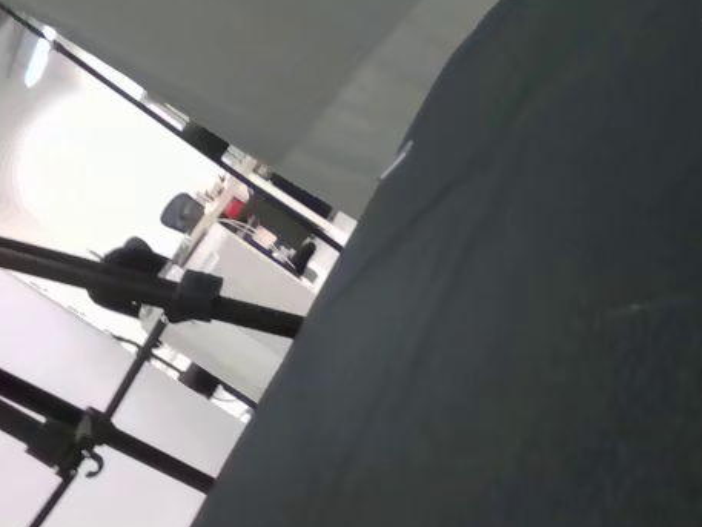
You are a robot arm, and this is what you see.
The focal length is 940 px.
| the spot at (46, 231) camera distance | 688.7 cm. |
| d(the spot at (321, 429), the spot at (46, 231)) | 680.4 cm. |
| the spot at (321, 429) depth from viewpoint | 44.5 cm. |
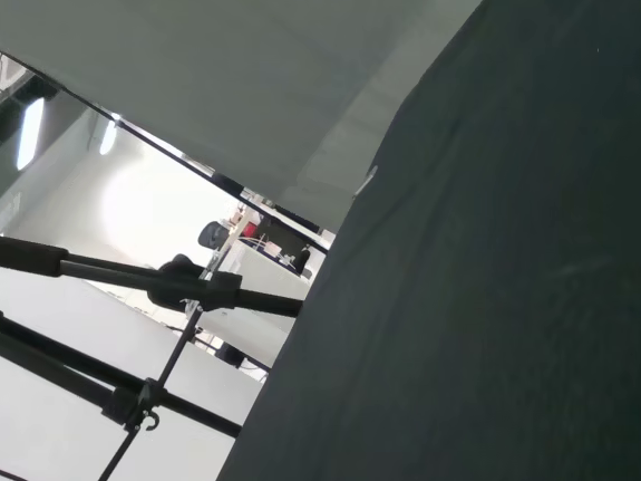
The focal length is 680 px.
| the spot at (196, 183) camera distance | 713.9 cm. |
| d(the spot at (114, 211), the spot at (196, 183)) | 87.0 cm. |
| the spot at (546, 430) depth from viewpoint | 18.1 cm. |
